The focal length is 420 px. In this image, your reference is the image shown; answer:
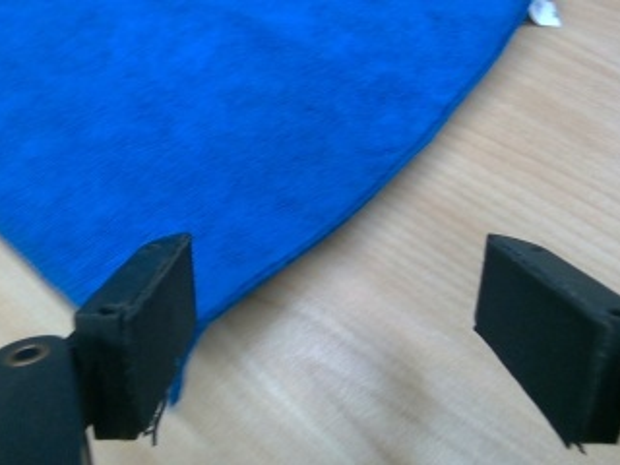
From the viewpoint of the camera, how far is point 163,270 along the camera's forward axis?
7.8 centimetres

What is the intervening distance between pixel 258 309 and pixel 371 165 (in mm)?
75

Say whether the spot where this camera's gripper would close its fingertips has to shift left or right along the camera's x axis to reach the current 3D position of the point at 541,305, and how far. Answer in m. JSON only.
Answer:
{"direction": "right", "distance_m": 0.037}

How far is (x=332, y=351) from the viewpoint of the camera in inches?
5.30

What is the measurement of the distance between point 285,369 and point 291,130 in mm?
99

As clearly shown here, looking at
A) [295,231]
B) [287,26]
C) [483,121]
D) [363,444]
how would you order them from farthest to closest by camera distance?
[287,26] → [483,121] → [295,231] → [363,444]

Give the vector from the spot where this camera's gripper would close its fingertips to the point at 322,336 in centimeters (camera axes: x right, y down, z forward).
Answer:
(-0.2, 2.7, 2.5)

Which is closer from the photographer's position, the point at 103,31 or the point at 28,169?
the point at 28,169

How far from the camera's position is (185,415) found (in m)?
0.123

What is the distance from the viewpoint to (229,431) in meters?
0.122

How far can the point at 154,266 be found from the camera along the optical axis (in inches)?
3.09

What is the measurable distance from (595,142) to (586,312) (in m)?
0.153

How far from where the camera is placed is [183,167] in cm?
16.7

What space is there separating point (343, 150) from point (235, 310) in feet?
0.264

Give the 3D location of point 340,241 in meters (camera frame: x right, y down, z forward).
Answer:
(0.011, 0.003, 0.155)

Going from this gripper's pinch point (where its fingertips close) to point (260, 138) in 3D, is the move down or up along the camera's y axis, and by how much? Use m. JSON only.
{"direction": "up", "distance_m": 0.046}

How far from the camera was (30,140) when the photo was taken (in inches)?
6.68

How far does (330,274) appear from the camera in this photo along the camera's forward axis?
0.148m

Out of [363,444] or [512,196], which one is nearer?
[363,444]

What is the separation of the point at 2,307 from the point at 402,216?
14.2cm

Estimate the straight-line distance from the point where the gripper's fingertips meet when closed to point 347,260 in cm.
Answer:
3.9

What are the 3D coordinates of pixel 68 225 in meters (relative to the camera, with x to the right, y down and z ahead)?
(-0.088, -0.002, 0.151)

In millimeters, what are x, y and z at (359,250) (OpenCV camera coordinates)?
(18, 7, 153)

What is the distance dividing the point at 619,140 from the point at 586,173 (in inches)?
1.13

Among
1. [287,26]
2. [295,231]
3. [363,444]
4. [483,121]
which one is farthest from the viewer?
[287,26]

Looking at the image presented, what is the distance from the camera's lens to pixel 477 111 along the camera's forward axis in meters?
0.192

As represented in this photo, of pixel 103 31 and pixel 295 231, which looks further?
pixel 103 31
